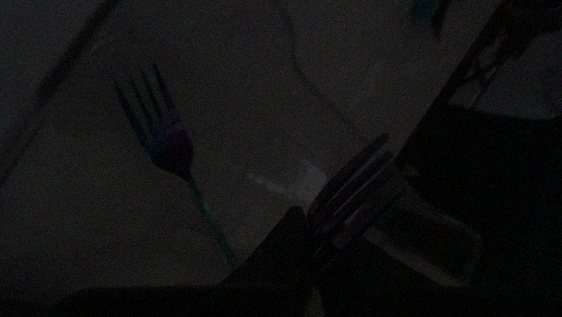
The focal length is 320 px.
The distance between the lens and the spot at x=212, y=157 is 22.6 cm.
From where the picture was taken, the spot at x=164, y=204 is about 21.0 cm away.
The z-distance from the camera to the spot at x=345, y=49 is 27.9 cm.
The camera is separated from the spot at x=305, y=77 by 26.0 cm.
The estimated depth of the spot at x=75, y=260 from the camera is 18.6 cm.
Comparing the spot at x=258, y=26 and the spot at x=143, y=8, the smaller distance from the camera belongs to the spot at x=143, y=8.
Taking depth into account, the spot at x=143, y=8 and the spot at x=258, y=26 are 7.8 cm apart.
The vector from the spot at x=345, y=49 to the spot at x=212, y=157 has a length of 15.1 cm.
